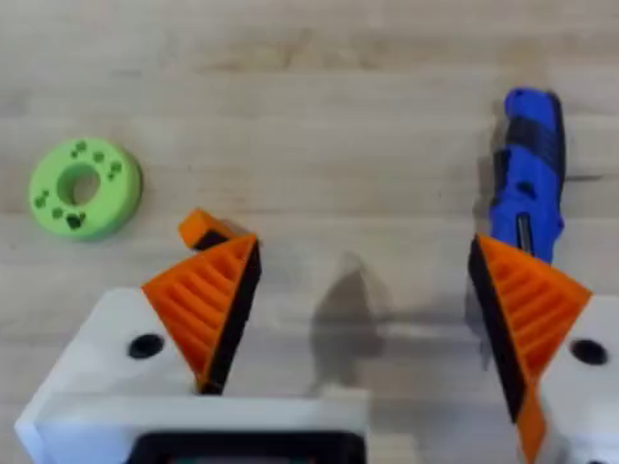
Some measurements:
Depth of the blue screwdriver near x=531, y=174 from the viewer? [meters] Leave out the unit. 0.34
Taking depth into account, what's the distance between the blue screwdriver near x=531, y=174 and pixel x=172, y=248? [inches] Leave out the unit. 12
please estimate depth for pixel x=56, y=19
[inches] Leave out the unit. 19
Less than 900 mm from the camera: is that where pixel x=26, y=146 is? yep
